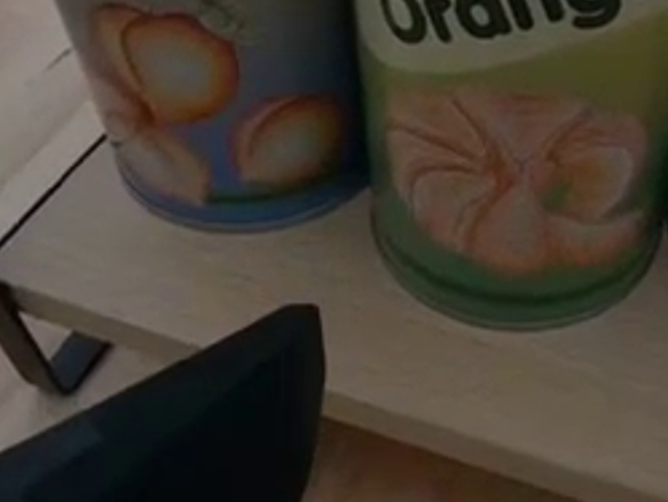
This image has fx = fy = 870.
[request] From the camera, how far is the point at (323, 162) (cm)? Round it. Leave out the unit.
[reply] 19
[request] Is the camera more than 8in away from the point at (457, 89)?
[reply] No
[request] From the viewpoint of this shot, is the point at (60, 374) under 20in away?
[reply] Yes
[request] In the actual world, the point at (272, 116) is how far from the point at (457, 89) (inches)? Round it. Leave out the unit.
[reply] 2
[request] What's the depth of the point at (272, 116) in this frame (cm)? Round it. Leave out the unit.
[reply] 18
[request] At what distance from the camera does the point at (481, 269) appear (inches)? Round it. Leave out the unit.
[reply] 7
